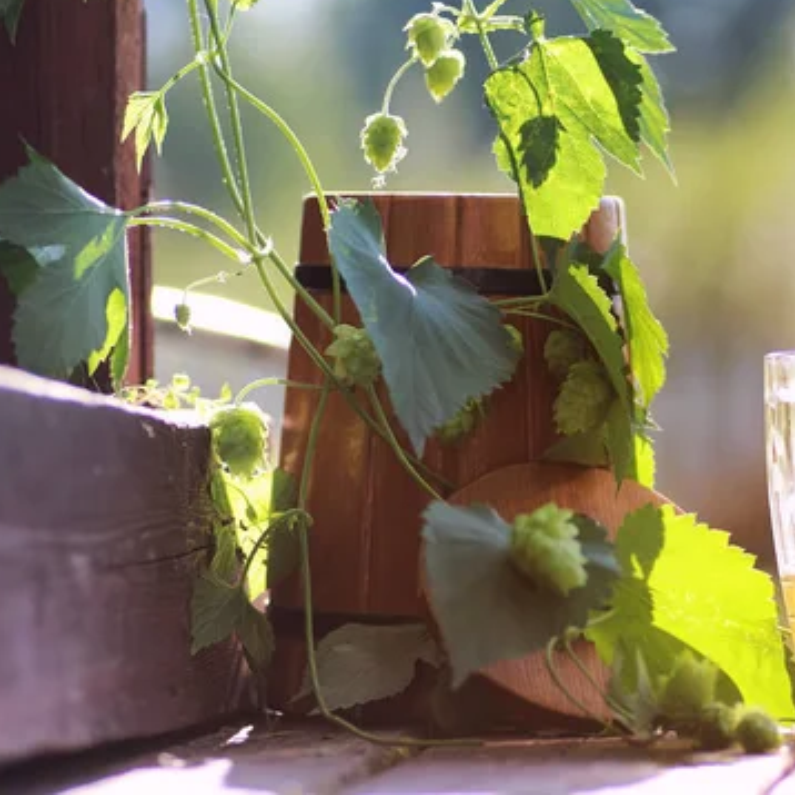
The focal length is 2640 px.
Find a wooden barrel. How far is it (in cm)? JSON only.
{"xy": [365, 460], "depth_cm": 95.4}
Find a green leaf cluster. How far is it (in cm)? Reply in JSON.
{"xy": [622, 609], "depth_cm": 87.4}
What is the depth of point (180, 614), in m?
0.892
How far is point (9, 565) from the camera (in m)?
0.786
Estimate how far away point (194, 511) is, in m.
0.907
